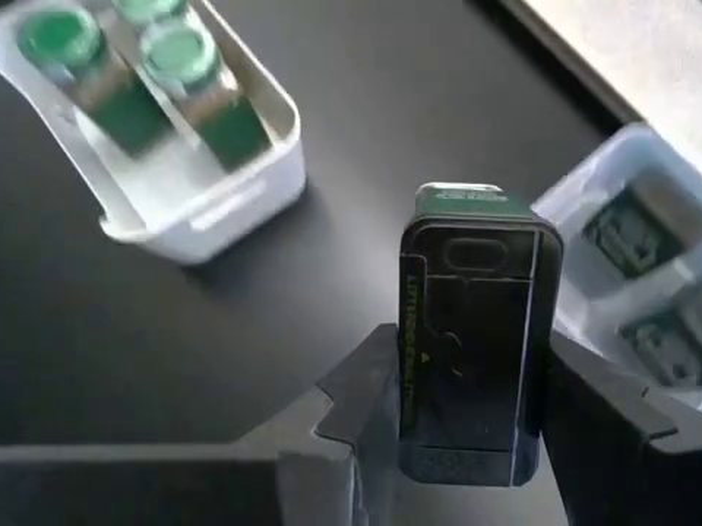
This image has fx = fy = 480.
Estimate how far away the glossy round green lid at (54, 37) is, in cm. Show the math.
Real span ≈ 4.6 cm
Opposite edges: (18, 37), (101, 37)
Span in pixels = 101 - 18 = 83 px
Distance from the camera = focal length * real span / span in pixels = 480 * 4.6 / 83 = 26.6 cm
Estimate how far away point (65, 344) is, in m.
0.340
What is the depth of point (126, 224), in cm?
32.0
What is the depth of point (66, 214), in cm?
37.0
